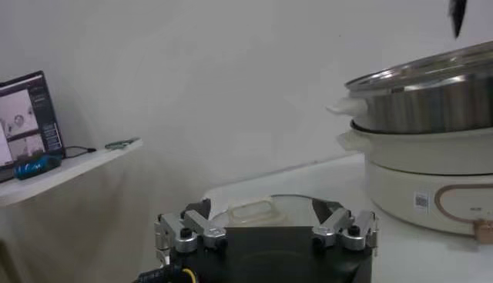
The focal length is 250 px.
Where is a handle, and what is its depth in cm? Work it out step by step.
Position in the image: (350, 106)
Edges: (330, 105), (367, 108)
Span in the image = sqrt((367 - 330)^2 + (108 - 105)^2) = 37 px
Physical span: about 6.0 cm
Distance = focal length * physical span / span in the image = 250 * 6.0 / 37 = 40.5 cm
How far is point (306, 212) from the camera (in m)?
0.490
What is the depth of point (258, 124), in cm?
73.1
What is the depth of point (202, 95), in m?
0.732
